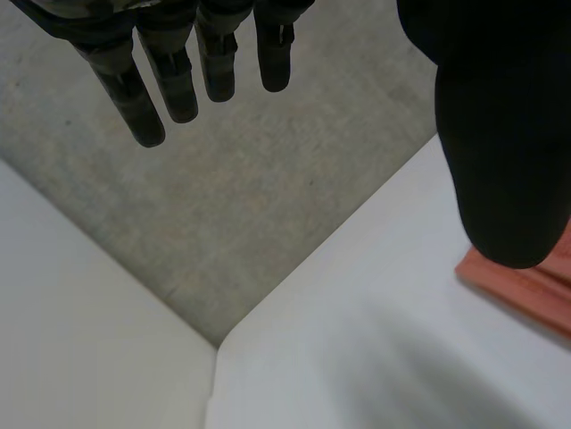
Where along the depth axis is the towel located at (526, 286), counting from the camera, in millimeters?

~262 mm

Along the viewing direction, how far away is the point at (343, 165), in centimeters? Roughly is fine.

~67 cm

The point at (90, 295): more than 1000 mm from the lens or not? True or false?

False

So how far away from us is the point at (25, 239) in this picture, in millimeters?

~508 mm

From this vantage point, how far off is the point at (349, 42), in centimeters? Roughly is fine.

~63 cm

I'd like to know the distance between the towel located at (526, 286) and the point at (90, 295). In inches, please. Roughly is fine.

~21 in

